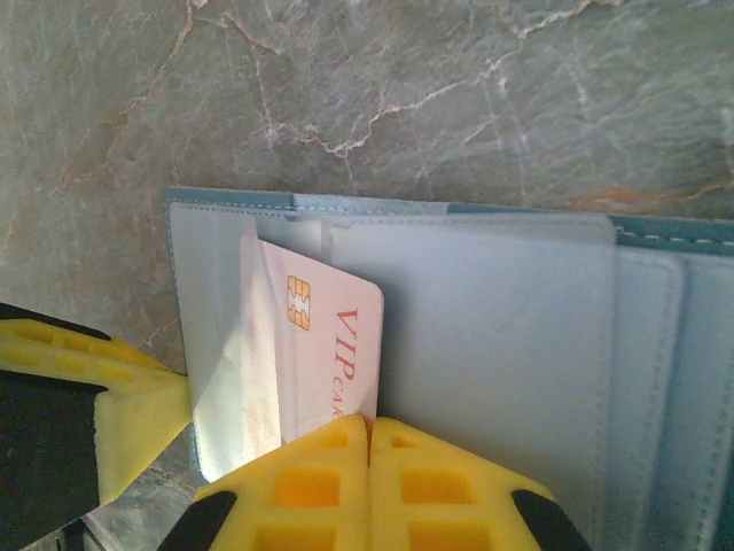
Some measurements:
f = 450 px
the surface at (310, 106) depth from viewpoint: 10.9 cm
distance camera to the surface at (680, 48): 6.4 cm
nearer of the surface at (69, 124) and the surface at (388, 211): the surface at (388, 211)
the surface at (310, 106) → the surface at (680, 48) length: 7.5 cm
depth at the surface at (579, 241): 7.0 cm
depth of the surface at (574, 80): 7.3 cm
